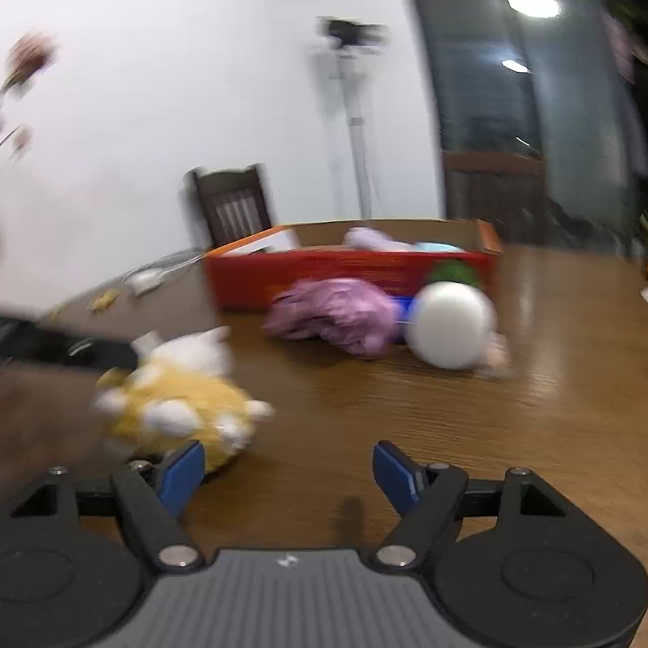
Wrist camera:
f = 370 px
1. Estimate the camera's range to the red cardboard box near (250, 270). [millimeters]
About 412 mm
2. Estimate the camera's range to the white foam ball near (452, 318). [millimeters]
About 243 mm
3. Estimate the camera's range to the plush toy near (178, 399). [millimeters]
About 189 mm
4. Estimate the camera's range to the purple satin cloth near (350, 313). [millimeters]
About 276 mm
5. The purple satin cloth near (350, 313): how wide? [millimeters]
About 55 mm
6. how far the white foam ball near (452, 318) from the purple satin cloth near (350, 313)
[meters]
About 0.077 m
